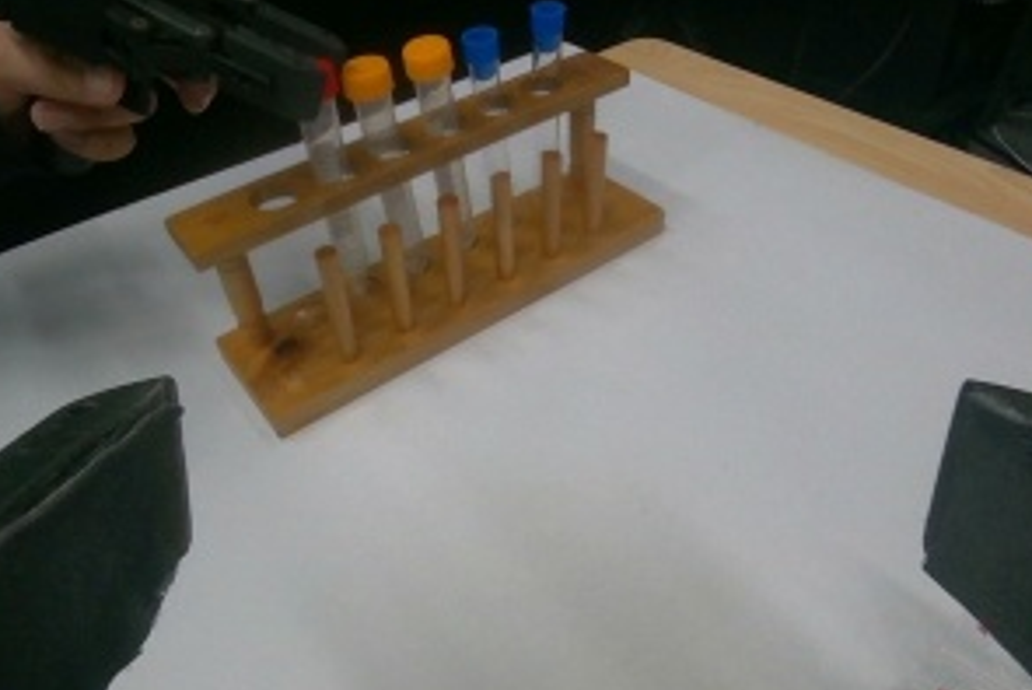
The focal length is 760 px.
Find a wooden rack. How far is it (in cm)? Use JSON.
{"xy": [313, 352], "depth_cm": 35.8}
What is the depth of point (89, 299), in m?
0.42
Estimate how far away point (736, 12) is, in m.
1.55
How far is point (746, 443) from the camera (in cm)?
31.7
